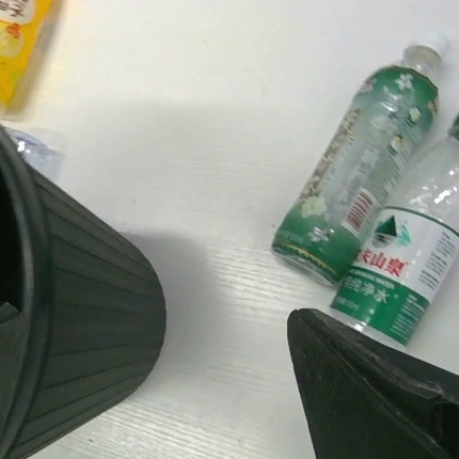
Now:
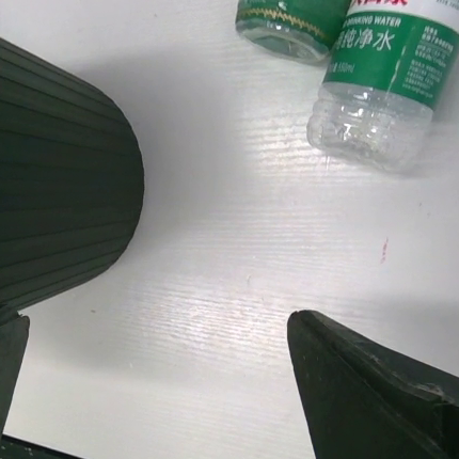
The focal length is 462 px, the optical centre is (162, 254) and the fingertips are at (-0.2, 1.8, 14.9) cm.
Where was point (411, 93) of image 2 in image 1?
[394, 335]
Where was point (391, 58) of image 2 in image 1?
[384, 308]
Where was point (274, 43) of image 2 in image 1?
[296, 264]
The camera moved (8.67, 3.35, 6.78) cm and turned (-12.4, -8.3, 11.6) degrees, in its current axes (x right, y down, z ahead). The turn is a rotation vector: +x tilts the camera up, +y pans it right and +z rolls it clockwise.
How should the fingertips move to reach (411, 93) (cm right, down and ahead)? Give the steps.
In image 1: (394, 335)
Lens distortion: small
Without the rotation = (394, 335) rotated by (12.4, 8.3, -11.6) degrees = (486, 178)
Disparity in y = 178 - 93 = 85 px
Pixels from centre = 178 - 254 = -76 px
Depth = (focal length × move down - pixels from centre × move ahead) / disparity = (462 × 3.35 - (-76) × 6.78) / 85 = (1547.7 - (-515.28)) / 85 = 2062.98 / 85 = 24.3 cm
Right of the camera ≈ 13.3 cm
Down from the camera ≈ -8.5 cm
From the fingertips = (right, down, depth) - fingertips = (13.3, -8.5, 24.3) - (-0.2, 1.8, 14.9) = (13.5, -10.3, 9.4) cm
Between the fingers? no
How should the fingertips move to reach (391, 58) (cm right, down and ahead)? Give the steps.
In image 1: (384, 308)
Lens distortion: small
Without the rotation = (384, 308) rotated by (12.4, 8.3, -11.6) degrees = (472, 151)
Disparity in y = 151 - 58 = 93 px
Pixels from centre = 151 - 254 = -103 px
Depth = (focal length × move down - pixels from centre × move ahead) / disparity = (462 × 3.35 - (-103) × 6.78) / 93 = (1547.7 - (-698.34)) / 93 = 2246.04 / 93 = 24.2 cm
Right of the camera ≈ 12.1 cm
Down from the camera ≈ -10.4 cm
From the fingertips = (right, down, depth) - fingertips = (12.1, -10.4, 24.2) - (-0.2, 1.8, 14.9) = (12.3, -12.2, 9.3) cm
Between the fingers? no
